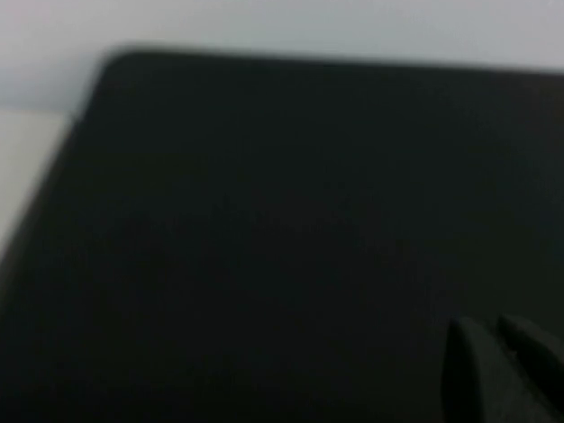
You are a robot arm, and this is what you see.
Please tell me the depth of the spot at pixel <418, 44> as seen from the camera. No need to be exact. 20 inches from the camera.
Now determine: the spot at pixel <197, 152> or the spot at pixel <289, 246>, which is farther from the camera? The more distant is the spot at pixel <197, 152>.
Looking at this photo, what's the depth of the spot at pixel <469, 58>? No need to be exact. Around 20 inches.
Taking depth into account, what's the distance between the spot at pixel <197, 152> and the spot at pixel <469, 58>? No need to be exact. Close to 11 inches.
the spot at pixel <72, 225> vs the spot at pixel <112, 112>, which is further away The spot at pixel <112, 112> is more distant.
